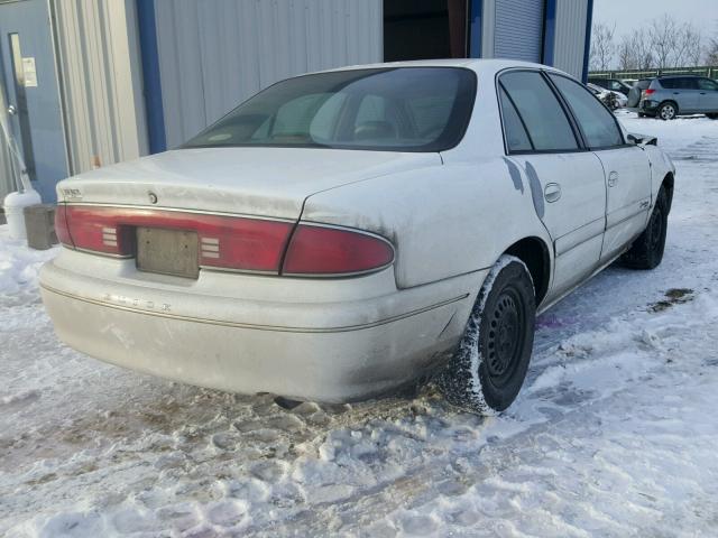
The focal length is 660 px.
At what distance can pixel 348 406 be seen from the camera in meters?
2.93

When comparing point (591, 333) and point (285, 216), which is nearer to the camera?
point (285, 216)

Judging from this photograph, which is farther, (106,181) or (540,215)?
(540,215)

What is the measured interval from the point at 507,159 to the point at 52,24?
5.25 metres

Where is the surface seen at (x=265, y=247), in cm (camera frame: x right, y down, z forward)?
(-30, -7, 211)

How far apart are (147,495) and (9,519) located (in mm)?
438

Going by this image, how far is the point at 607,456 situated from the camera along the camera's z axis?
8.20 feet

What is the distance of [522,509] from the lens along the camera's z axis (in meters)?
2.21

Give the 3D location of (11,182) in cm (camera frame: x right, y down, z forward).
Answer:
(-385, -96, 736)

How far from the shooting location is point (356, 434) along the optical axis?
8.83 ft

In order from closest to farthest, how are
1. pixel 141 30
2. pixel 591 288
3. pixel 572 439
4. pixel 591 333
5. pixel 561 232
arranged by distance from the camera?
1. pixel 572 439
2. pixel 561 232
3. pixel 591 333
4. pixel 591 288
5. pixel 141 30

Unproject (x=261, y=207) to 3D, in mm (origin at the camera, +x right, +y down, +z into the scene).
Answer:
(-310, -196, 2123)

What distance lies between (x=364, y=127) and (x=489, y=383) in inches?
47.7

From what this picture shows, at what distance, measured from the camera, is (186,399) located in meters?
3.05

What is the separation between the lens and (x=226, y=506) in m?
2.25

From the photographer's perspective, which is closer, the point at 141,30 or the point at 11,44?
the point at 141,30

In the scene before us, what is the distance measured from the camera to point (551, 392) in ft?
9.98

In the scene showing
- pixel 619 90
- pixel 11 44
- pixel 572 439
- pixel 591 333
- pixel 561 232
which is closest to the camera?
pixel 572 439

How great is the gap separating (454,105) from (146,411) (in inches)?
74.9

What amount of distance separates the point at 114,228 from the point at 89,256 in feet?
0.65

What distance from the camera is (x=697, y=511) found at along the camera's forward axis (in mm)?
2170

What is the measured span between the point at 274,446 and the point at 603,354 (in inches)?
71.4

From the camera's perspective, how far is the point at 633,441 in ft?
8.53
